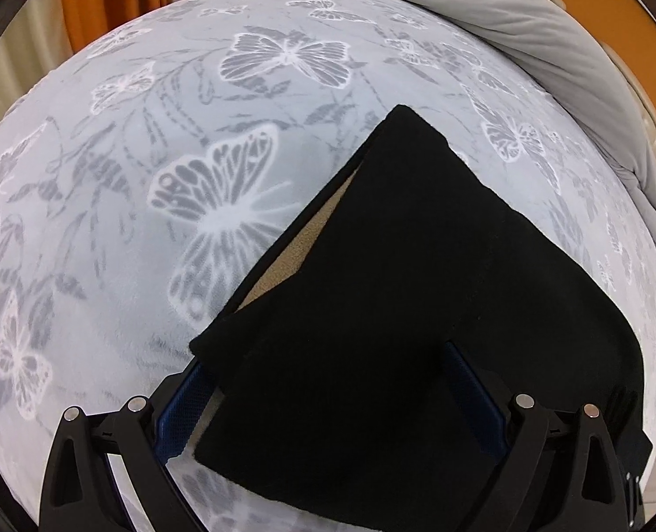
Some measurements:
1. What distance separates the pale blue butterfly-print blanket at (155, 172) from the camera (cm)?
12.5 cm
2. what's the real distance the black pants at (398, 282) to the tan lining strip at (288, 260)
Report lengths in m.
0.050 m
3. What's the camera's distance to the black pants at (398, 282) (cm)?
11.9 cm
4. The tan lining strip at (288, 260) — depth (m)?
0.119 m
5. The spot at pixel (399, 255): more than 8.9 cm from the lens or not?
yes
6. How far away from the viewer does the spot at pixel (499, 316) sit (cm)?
13.9 cm
